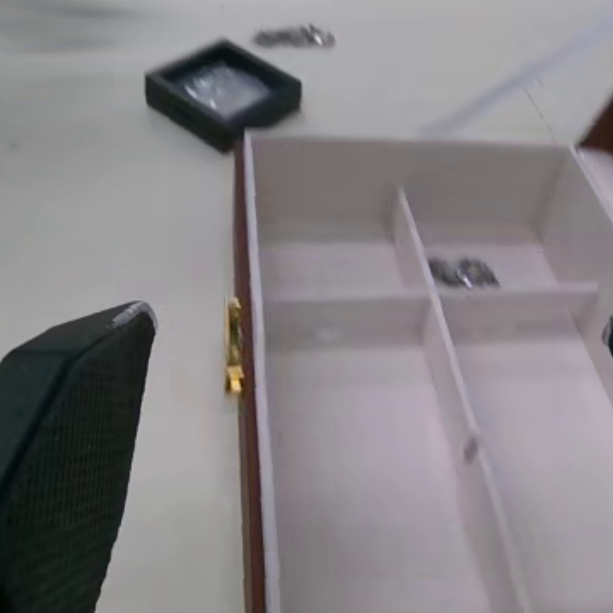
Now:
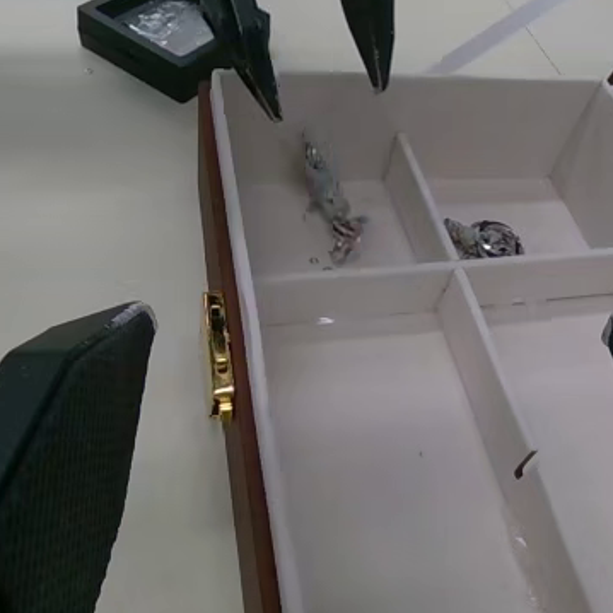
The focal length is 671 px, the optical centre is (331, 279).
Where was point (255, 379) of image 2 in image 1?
[258, 375]
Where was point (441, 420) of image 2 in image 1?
[412, 416]
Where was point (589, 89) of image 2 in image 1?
[559, 152]
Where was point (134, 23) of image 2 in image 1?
[190, 86]
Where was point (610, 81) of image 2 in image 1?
[577, 145]
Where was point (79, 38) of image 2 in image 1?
[146, 100]
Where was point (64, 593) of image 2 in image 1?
on the gripper
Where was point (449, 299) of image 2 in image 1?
[428, 321]
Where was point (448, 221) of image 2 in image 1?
[435, 257]
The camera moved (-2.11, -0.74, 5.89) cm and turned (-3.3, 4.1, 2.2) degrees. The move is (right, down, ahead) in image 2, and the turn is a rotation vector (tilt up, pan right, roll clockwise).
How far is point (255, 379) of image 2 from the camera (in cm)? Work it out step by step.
In image 1: (258, 375)
Lens distortion: small
With the camera's turn undone = (258, 375) rotated by (3.3, -4.1, -2.2) degrees = (213, 340)
Shift in x = 213 − 255 = -42 px
Pixels from centre = 213 − 331 = -118 px
Depth = (focal length × move right − pixels from centre × move ahead) / shift = (671 × (-2.11) − (-118) × 5.89) / (-42) = (-1415.81 − (-695.02)) / (-42) = -720.79 / (-42) = 17.2 cm
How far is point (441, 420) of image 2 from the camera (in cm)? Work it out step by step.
In image 1: (412, 416)
Lens distortion: small
With the camera's turn undone = (412, 416) rotated by (3.3, -4.1, -2.2) degrees = (367, 373)
Shift in x = 367 − 441 = -74 px
Pixels from centre = 367 − 331 = 36 px
Depth = (focal length × move right − pixels from centre × move ahead) / shift = (671 × (-2.11) − 36 × 5.89) / (-74) = (-1415.81 − 212.04) / (-74) = -1627.85 / (-74) = 22.0 cm
